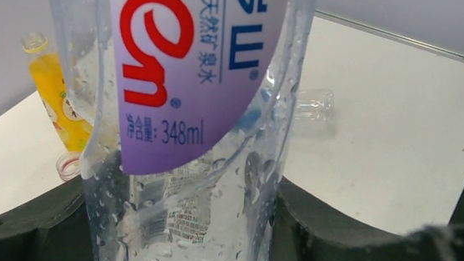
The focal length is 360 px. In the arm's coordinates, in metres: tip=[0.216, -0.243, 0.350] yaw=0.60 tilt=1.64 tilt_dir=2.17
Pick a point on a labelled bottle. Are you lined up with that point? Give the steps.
Labelled bottle: pixel (182, 77)
Where the gripper would land if lowered vertically: below the image
Error right in the image ≈ 0.009 m
Error up in the image ≈ -0.035 m (measured in the arm's xy plane; from this camera angle, the point appears above the landing spot)
Image right, in the arm's axes = (cos(yaw), sin(yaw)) = (cos(0.60), sin(0.60)) = (0.825, 0.565)
Image up, in the arm's axes = (-sin(yaw), cos(yaw)) = (-0.565, 0.825)
Move = error right * image right + error up * image up = 0.009 * (0.825, 0.565) + (-0.035) * (-0.565, 0.825) = (0.027, -0.024) m
Target = tip + move = (0.216, -0.243) + (0.027, -0.024) = (0.243, -0.267) m
Length of the move = sqrt(0.027^2 + (-0.024)^2) = 0.036 m
Lined up (within 0.02 m)? 0.036 >= 0.02, so no
